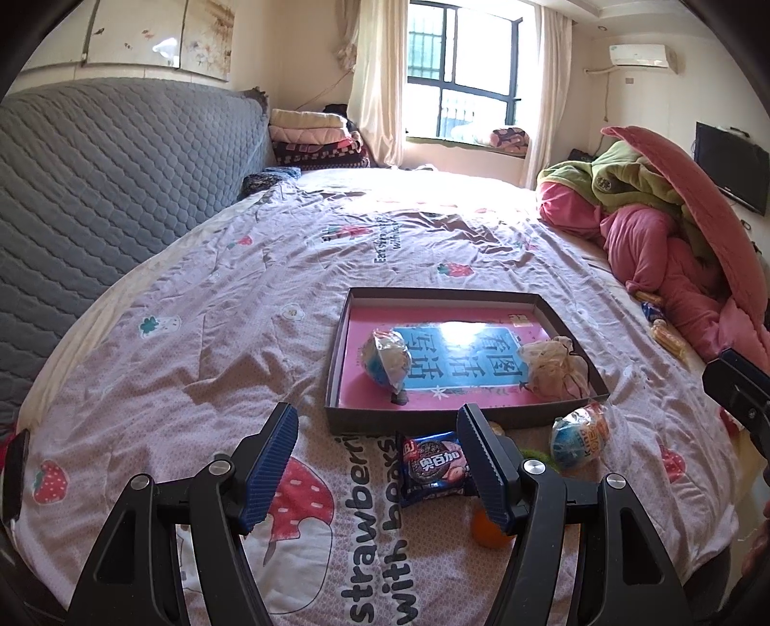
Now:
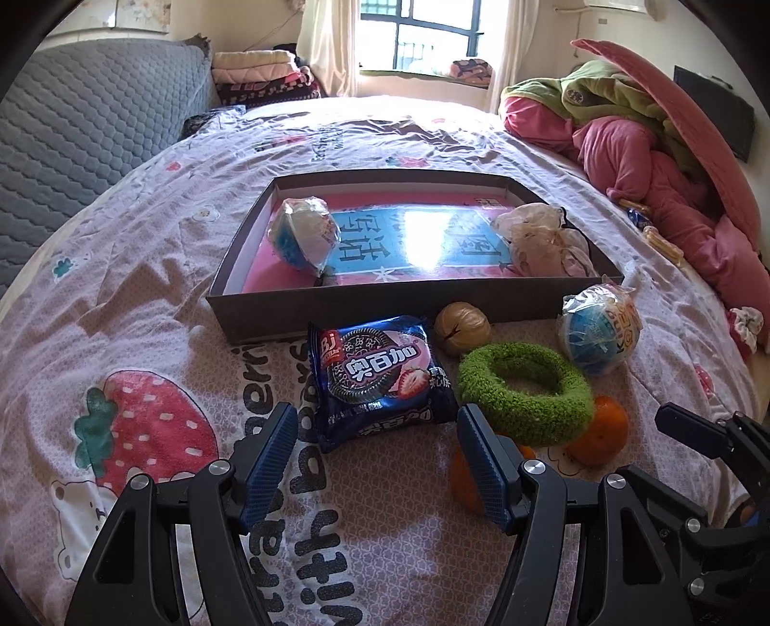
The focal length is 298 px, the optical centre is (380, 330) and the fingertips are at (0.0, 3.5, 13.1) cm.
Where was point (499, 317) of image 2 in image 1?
[514, 426]
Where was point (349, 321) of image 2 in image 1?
[421, 432]
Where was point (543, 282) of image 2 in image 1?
[545, 406]
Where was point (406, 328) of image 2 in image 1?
[455, 439]
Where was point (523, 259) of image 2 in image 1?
[536, 384]
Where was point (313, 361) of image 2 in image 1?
[398, 456]
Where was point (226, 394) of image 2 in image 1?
[338, 471]
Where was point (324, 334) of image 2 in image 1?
[406, 441]
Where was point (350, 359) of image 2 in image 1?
[422, 457]
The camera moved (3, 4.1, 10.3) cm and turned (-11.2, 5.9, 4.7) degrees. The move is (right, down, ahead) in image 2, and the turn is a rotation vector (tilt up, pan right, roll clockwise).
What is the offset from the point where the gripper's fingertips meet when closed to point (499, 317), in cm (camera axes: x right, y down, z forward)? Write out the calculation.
Match in image 1: (514, 426)
Lens distortion: too large to triangulate
Depth ≈ 18.5 cm
Right of the camera ≈ 7.9 cm
Down from the camera ≈ -0.9 cm
From the fingertips = (right, down, depth) - fingertips = (7.9, -0.9, 18.5) - (0.0, 3.5, 13.1) = (7.9, -4.4, 5.4) cm
Between the fingers? no
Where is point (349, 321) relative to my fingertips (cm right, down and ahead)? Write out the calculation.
Match in image 1: (421, 432)
Lens distortion: too large to triangulate
Depth ≈ 17.1 cm
Right of the camera = (x - centre x) * depth / focal length = (349 - 380) * 17.1 / 298 = -1.8 cm
Down from the camera = (y - centre y) * depth / focal length = (321 - 330) * 17.1 / 298 = -0.5 cm
From the fingertips = (right, down, depth) - fingertips = (-1.8, -0.5, 17.1) - (0.0, 3.5, 13.1) = (-1.8, -4.0, 4.0) cm
Between the fingers? no
